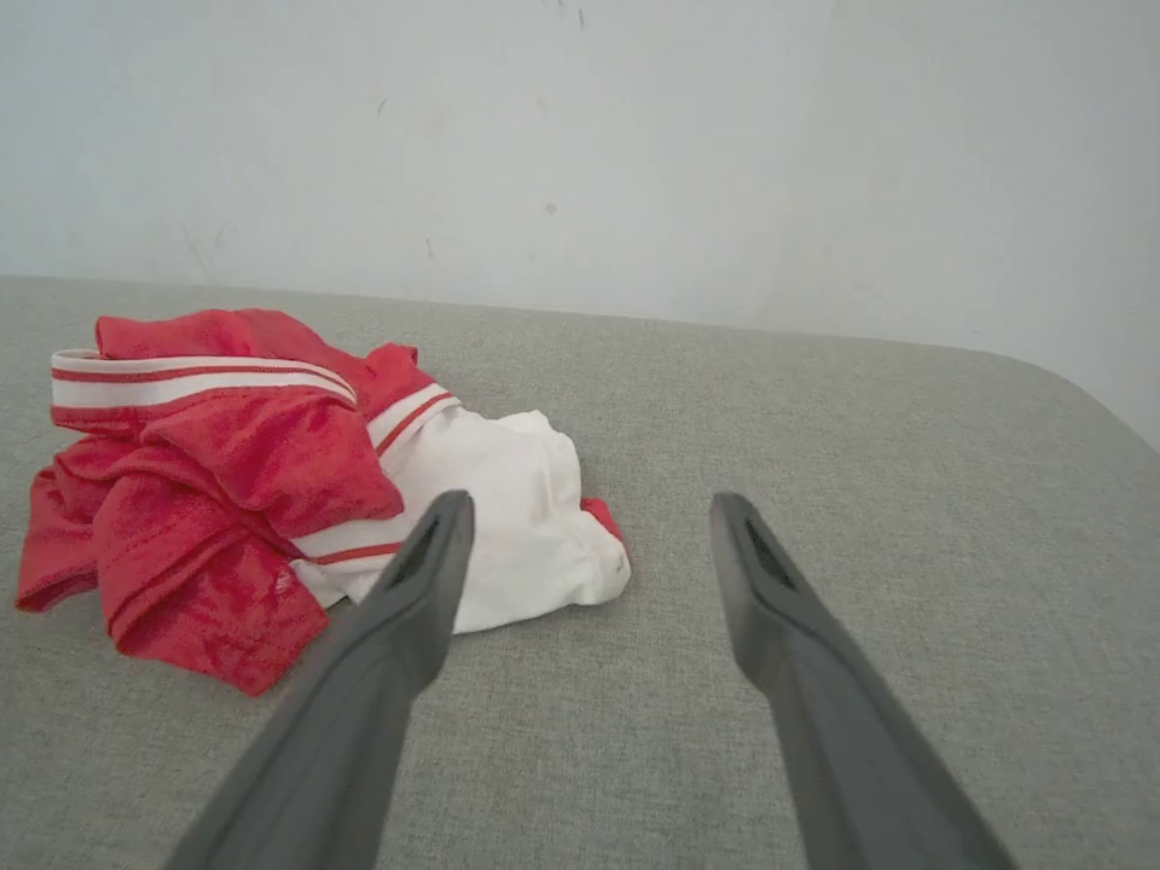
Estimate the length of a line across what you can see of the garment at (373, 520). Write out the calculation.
Actual size ≈ 20.5 cm
Opposite edges: (49, 467), (627, 562)
Size in pixels = √((627 - 49)² + (562 - 467)²) = 586 px
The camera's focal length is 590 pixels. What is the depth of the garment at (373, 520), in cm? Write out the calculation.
Distance from the camera = focal length × actual size / size in pixels = 590 × 20.5 / 586 = 20.6 cm
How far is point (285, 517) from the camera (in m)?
0.189
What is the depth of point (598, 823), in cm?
17.2
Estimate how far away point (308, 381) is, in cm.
21.0
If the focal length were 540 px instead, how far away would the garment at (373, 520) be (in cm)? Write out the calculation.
Distance from the camera = focal length × actual size / size in pixels = 540 × 20.5 / 586 = 18.9 cm
